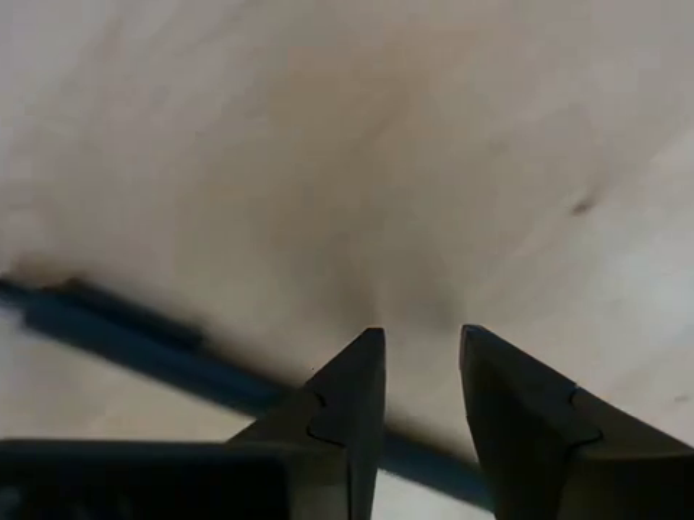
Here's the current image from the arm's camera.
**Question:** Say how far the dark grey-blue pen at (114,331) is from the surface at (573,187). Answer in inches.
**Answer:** 4.2

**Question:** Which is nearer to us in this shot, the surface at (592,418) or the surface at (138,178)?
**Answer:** surface at (592,418)

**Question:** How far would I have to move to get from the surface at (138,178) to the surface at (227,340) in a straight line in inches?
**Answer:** 1.6

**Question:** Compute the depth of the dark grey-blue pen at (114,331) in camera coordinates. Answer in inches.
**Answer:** 4.0

